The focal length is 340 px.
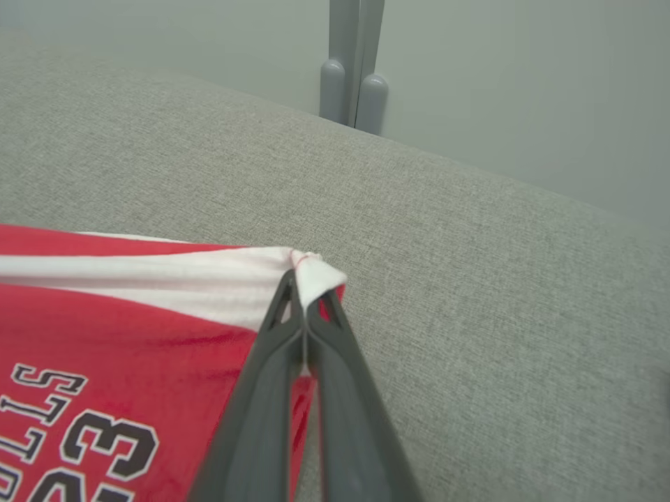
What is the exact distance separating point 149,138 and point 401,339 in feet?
0.655

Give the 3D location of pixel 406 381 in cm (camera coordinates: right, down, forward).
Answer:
(2.9, 5.5, 14.8)

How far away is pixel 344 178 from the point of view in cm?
21.4

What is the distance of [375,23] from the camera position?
43.1 centimetres

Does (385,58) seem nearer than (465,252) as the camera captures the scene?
No

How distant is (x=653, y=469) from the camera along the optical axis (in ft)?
0.464

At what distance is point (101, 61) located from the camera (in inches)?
10.75

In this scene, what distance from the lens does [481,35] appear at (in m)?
0.401

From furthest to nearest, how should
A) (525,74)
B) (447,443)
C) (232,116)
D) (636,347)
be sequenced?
(525,74) > (232,116) > (636,347) > (447,443)

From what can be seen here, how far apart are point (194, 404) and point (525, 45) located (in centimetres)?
46.8

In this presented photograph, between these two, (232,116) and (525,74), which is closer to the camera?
(232,116)

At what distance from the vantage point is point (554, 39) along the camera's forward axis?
37.9cm

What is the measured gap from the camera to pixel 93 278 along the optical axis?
0.147m

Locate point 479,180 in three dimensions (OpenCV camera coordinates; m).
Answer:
(0.089, -0.044, 0.224)

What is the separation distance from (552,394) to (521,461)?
1.26 inches

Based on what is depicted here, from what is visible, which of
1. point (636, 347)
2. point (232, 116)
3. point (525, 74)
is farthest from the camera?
point (525, 74)

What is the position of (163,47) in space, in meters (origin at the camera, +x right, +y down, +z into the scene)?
(-0.316, -0.380, 0.597)

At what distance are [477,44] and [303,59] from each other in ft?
0.792

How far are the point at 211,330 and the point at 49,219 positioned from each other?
4.79 inches

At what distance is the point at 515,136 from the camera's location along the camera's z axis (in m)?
0.479

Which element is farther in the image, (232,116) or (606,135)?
(606,135)

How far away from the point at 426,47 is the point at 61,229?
44.0cm

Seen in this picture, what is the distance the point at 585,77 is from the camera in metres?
0.395
